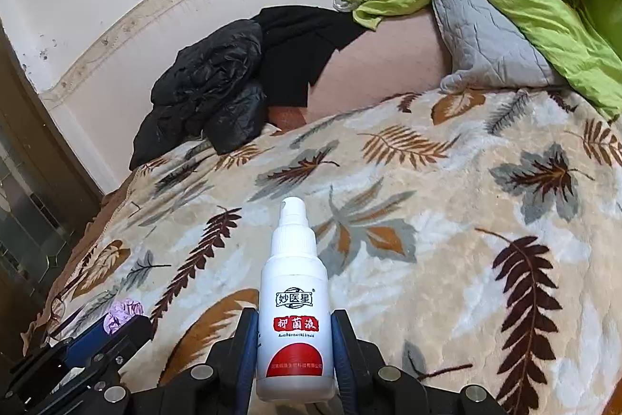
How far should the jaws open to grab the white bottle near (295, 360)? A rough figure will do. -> 3 cm
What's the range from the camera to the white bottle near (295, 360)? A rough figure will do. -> 10 cm
